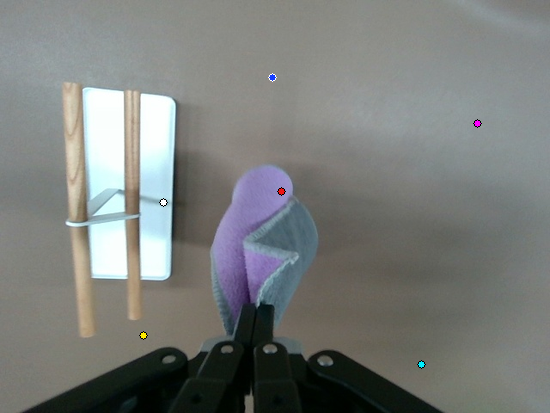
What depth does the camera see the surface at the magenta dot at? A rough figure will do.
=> 0.48 metres
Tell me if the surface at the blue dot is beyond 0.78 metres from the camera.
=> nope
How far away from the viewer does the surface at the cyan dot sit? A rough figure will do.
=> 0.60 metres
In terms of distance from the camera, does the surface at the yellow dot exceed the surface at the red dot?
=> yep
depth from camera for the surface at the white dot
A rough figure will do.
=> 0.43 metres
